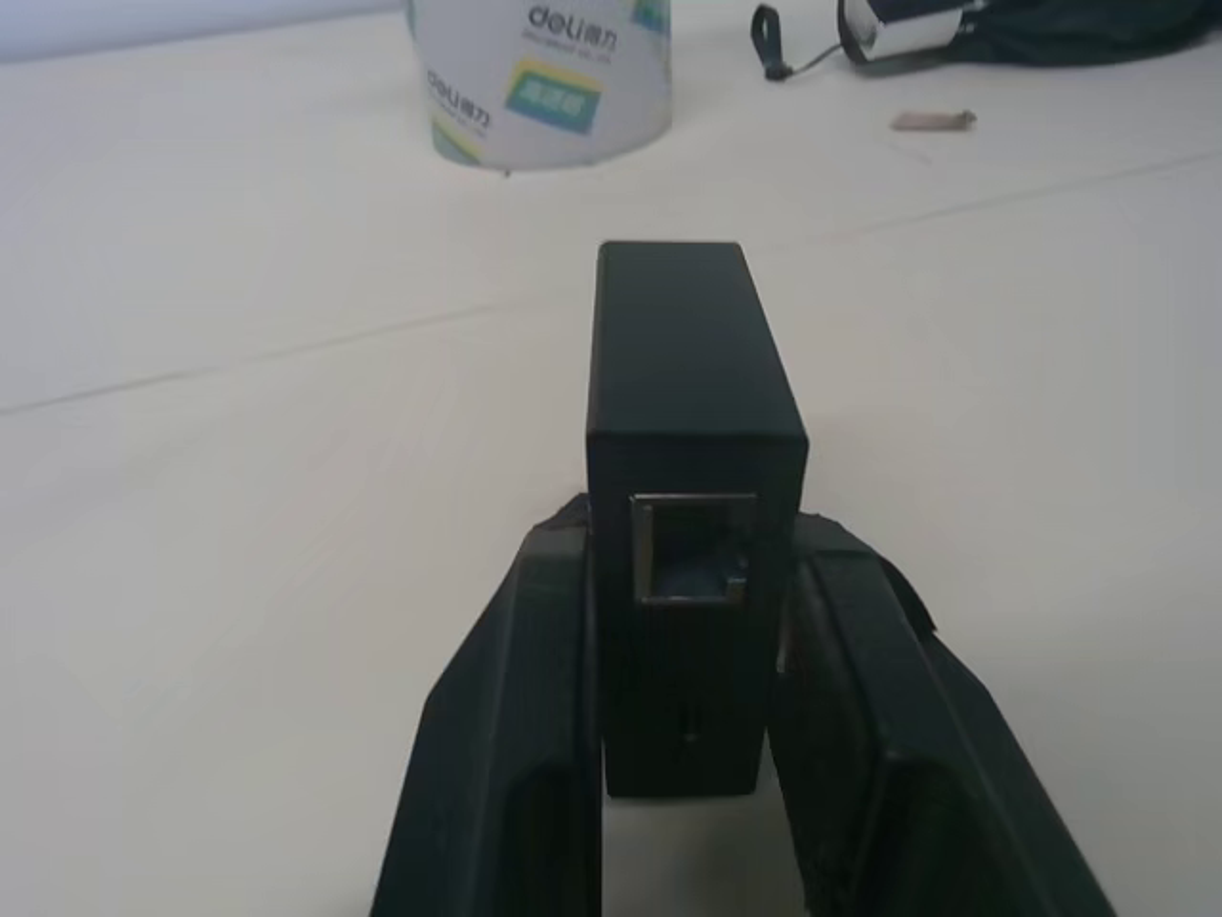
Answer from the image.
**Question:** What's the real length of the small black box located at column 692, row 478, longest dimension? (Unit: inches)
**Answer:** 3

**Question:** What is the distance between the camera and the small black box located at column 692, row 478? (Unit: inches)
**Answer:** 3

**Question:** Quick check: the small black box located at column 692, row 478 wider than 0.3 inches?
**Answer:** yes

